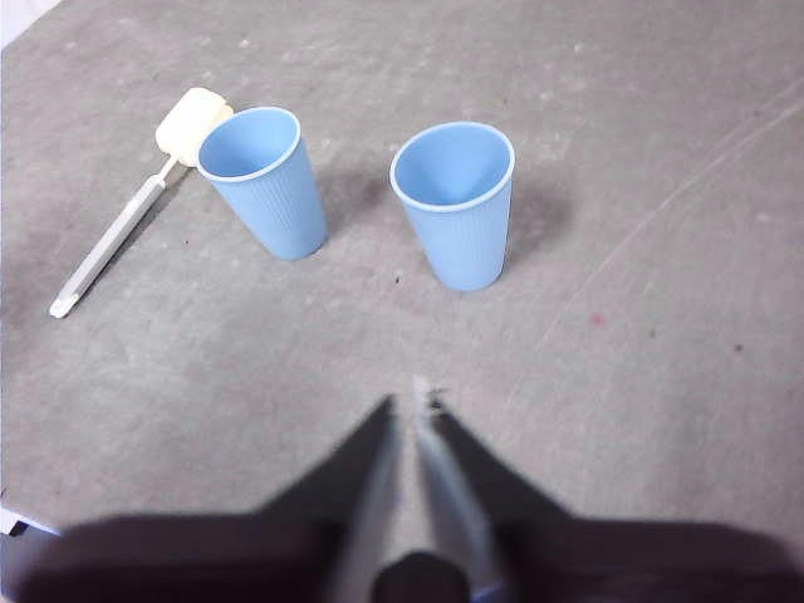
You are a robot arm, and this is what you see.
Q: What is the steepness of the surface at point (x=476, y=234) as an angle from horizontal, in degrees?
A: 83
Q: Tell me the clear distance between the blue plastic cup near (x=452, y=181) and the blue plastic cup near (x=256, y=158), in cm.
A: 8
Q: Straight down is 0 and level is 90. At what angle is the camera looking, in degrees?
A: 37
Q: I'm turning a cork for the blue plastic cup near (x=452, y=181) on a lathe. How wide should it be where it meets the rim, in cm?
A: 7
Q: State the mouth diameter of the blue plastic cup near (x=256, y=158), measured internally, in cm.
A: 7
